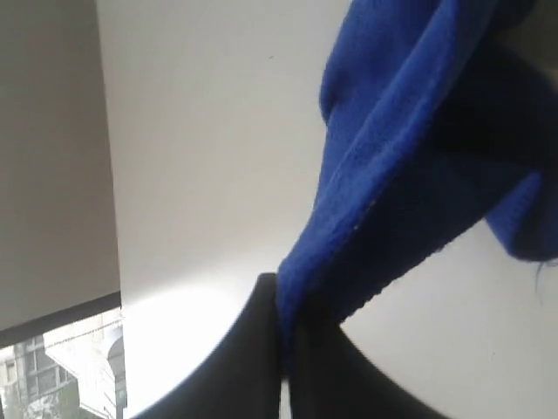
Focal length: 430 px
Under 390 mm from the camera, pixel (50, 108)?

No.

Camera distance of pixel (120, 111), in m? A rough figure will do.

0.61 m.

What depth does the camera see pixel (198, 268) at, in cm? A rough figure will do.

50 cm.

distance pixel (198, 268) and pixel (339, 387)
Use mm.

450 mm.

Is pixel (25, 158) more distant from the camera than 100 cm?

No.

